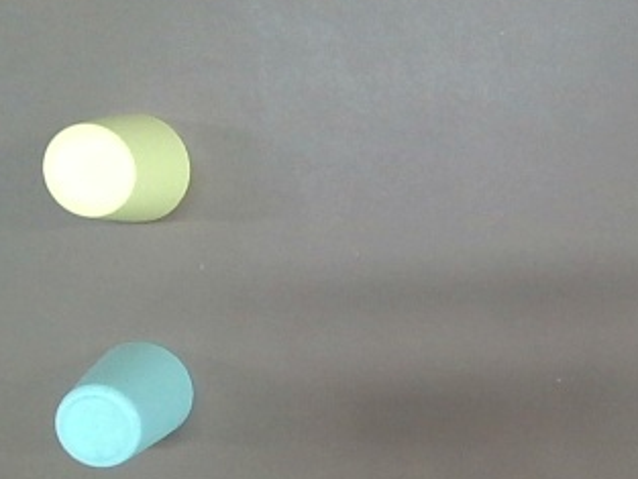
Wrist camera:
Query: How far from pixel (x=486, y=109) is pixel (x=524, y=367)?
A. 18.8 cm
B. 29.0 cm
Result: A
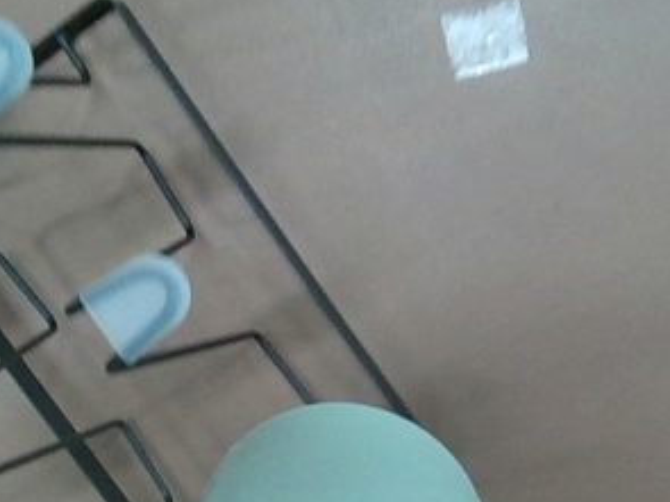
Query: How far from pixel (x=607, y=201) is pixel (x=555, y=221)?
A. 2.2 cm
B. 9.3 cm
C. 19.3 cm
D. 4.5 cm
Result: A
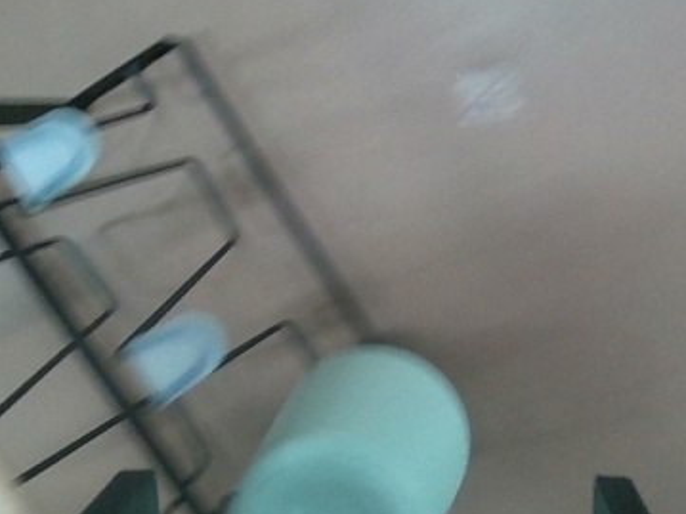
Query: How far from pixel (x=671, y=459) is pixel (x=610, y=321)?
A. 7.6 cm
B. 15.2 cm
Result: A
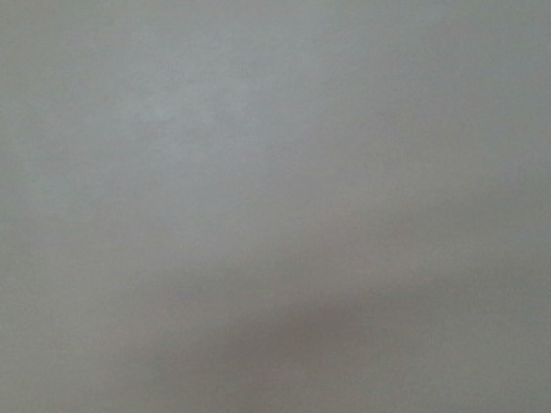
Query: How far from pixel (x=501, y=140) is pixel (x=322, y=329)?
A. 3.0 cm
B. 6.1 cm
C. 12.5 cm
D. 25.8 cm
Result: D
